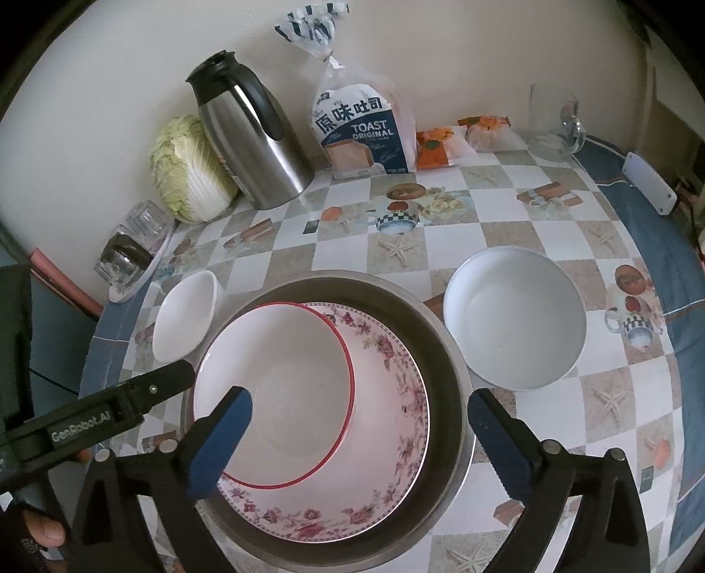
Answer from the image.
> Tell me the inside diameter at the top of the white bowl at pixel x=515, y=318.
10.3 centimetres.
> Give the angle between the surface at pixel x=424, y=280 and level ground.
0°.
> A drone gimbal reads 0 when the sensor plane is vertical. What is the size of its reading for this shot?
52°.
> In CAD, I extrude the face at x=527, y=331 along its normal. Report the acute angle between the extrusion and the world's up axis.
12°.
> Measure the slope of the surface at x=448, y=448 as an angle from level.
10°.
